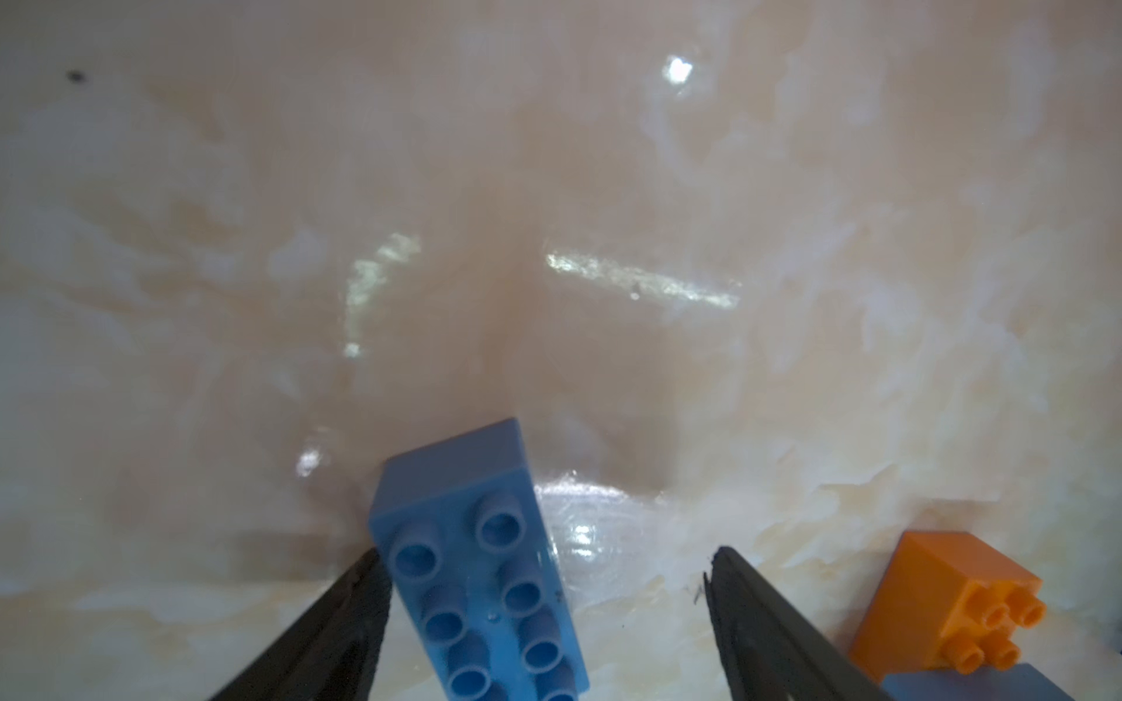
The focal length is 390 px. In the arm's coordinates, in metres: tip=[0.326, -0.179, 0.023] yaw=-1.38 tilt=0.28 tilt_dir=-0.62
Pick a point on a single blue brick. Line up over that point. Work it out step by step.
Single blue brick: at (478, 577)
Going straight down, the gripper lands at: (555, 564)
Gap right in the picture ≈ -0.018 m
Gap up in the picture ≈ 0.011 m, ignoring height (the point only appears below the landing spot because of the viewpoint)
Picture right, in the arm's axes = (cos(yaw), sin(yaw)) = (cos(-1.38), sin(-1.38)) = (0.190, -0.982)
Picture up, in the arm's axes = (-sin(yaw), cos(yaw)) = (0.982, 0.190)
Move = gap right · picture right + gap up · picture up = -0.018 · (0.190, -0.982) + 0.011 · (0.982, 0.190) = (0.007, 0.020) m
New position = tip + move = (0.326, -0.179) + (0.007, 0.020) = (0.333, -0.159) m
Distance to move = √(0.007² + 0.020²) = 0.021 m
Lined up before moving (within 0.02 m)? 0.021 ≥ 0.02, so no
